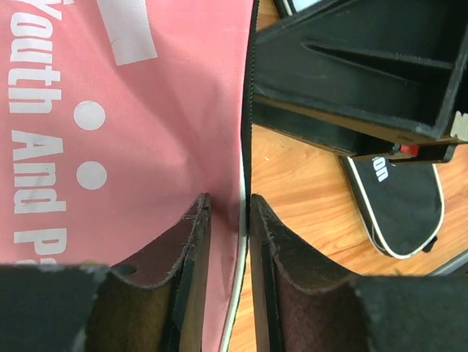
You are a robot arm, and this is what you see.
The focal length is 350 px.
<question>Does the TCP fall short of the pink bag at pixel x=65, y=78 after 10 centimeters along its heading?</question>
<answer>No</answer>
